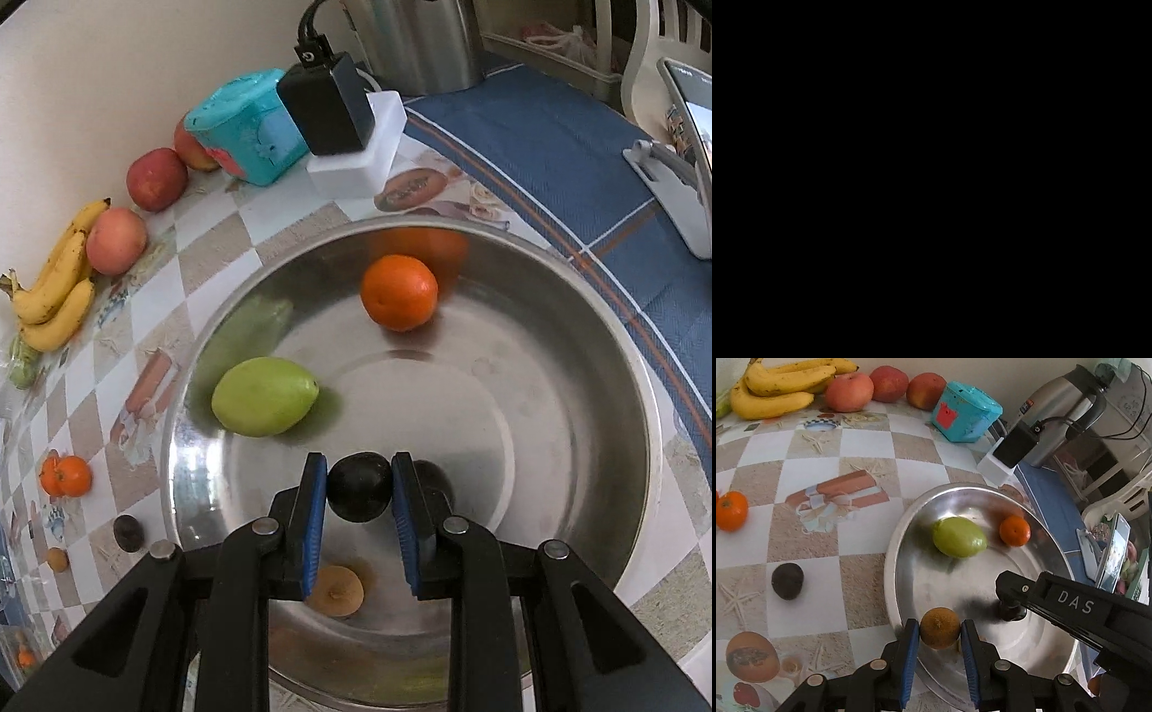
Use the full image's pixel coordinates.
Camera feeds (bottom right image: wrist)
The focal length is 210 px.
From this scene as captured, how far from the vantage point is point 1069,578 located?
0.228m

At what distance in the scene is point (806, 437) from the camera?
0.690 ft

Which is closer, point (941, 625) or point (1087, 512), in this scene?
point (941, 625)

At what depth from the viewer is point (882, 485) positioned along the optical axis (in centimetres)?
21.7

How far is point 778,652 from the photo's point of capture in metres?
0.106

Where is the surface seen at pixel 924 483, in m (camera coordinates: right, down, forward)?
(-0.010, -0.060, 0.242)

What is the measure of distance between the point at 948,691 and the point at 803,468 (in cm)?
24.8

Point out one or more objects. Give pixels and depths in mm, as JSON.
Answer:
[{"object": "small brown fruit", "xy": [940, 627], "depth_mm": 110}, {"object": "teal box", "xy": [965, 412], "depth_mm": 271}, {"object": "dark fruit", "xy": [787, 581], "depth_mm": 120}, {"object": "steel bowl", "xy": [900, 548], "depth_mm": 155}, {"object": "kettle", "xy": [1064, 411], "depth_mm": 311}]

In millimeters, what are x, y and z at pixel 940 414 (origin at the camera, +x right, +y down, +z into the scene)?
(9, -197, 302)

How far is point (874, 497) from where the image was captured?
0.205 meters

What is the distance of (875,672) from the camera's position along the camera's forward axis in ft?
0.212

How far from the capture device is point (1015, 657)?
178 mm

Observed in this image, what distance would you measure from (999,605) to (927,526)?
0.106 meters

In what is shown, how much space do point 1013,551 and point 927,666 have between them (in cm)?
17.6

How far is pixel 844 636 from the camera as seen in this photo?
0.441 ft

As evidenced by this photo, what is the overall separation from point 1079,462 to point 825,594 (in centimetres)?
93.6

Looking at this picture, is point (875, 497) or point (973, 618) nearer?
point (973, 618)

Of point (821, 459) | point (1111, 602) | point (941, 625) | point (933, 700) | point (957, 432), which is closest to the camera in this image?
point (1111, 602)
